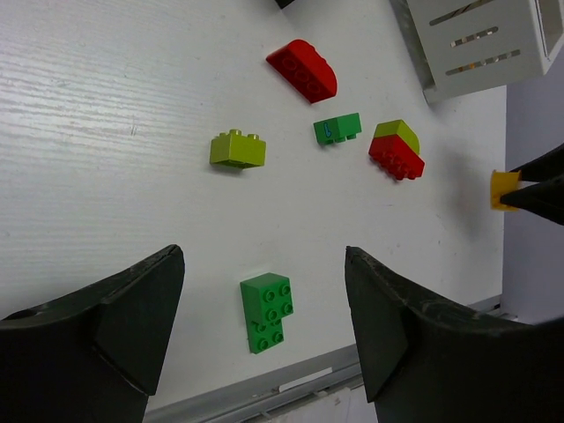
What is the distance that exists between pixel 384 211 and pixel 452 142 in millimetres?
191

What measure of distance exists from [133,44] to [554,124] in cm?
70.6

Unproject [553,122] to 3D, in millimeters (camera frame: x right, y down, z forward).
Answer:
(498, -164, 612)

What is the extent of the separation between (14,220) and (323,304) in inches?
10.63

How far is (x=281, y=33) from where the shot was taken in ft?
1.030

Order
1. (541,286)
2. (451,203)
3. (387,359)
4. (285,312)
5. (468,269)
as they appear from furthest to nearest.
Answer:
(541,286) → (468,269) → (451,203) → (285,312) → (387,359)

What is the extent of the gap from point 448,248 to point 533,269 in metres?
0.271

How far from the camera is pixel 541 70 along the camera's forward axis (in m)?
0.360

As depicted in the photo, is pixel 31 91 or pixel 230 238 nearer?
pixel 31 91

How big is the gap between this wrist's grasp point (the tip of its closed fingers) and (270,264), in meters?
0.166

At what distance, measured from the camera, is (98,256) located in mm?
228

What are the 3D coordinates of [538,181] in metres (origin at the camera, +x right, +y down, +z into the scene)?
(0.356, -0.046, 0.462)

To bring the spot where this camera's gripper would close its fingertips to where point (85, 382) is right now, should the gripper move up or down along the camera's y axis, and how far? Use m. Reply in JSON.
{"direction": "down", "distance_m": 0.020}

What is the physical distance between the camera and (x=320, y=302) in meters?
0.353

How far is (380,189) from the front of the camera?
406 mm

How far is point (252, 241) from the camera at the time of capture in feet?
0.989

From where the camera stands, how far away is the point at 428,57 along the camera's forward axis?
0.421 meters

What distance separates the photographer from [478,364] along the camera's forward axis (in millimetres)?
52

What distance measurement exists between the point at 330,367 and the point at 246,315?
0.440ft

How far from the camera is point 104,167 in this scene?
22.9 cm

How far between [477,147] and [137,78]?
52.7 cm

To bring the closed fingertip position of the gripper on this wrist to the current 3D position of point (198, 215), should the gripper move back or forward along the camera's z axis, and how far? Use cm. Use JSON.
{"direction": "forward", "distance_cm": 12.1}

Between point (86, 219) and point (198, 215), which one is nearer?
point (86, 219)

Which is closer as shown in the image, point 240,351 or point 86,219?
point 86,219

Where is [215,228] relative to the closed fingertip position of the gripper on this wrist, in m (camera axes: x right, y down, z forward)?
(-0.043, -0.006, 0.130)

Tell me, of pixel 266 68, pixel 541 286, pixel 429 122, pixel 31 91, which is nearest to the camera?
pixel 31 91

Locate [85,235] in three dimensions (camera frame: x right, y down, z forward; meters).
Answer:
(-0.124, 0.014, 0.223)
